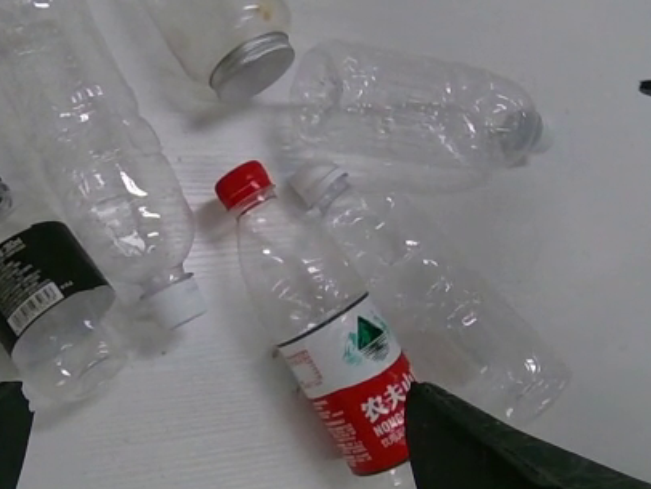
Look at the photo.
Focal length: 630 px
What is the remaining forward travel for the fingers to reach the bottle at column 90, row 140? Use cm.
20.9

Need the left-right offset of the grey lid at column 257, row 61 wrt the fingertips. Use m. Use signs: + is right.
0.018

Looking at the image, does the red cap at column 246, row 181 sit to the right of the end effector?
Yes

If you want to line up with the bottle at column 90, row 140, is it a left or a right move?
left

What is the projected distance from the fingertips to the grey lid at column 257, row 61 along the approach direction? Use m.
0.266

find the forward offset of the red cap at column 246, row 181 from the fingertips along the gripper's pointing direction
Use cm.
20.9

